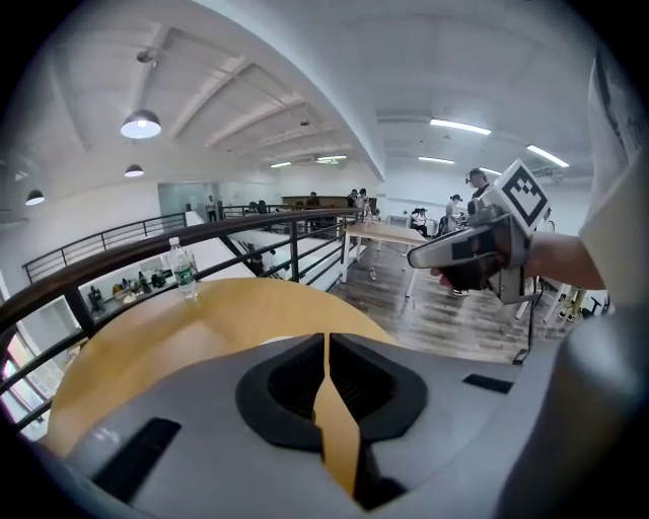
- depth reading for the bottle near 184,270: 0.43 m
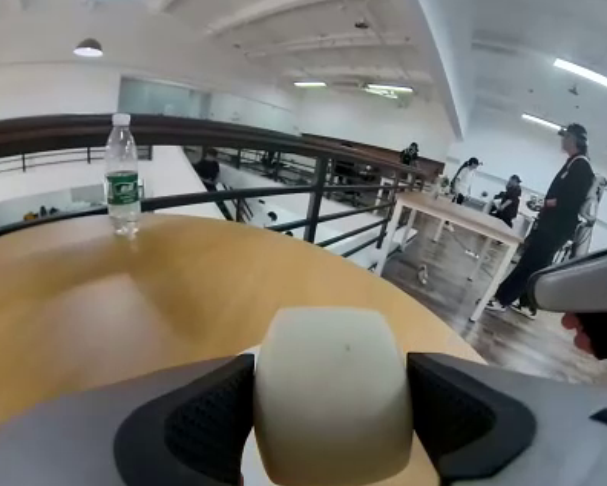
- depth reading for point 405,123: 5.55 m
